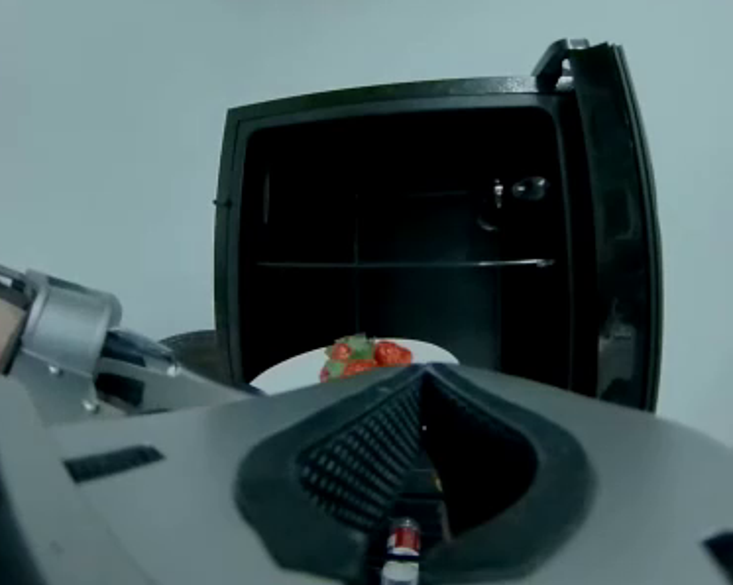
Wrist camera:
Please determine whether the point at [643, 83] is closer to the camera than the point at [484, 8].

Yes.

Who is nearer to the camera, the point at [671, 187] or the point at [447, 61]?

point at [671, 187]

What's the camera's distance to the fridge near [388, 199]? [inches] Leave out the unit.

21.7

I'd like the distance from the camera to the point at [594, 32]. [inches] Leave out the unit.

18.5

From where this photo was taken, how far away is the point at [447, 295]? [inches] Leave out the unit.

21.2

how far away is the fridge near [388, 199] from the point at [484, 8]
[inches] Leave out the unit.

28.9

